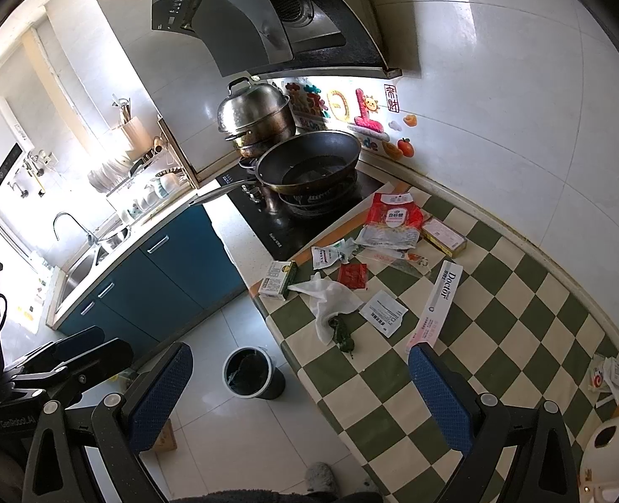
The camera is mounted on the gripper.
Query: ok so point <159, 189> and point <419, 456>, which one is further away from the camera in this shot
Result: The more distant is point <159, 189>.
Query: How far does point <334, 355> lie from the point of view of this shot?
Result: Approximately 46 centimetres.
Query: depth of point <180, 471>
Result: Looks like 92 centimetres.
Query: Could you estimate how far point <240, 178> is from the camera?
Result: Maybe 104 centimetres.
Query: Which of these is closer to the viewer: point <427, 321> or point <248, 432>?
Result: Point <427, 321> sits closer.
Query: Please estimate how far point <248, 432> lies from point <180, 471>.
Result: Best guess: 56 centimetres.
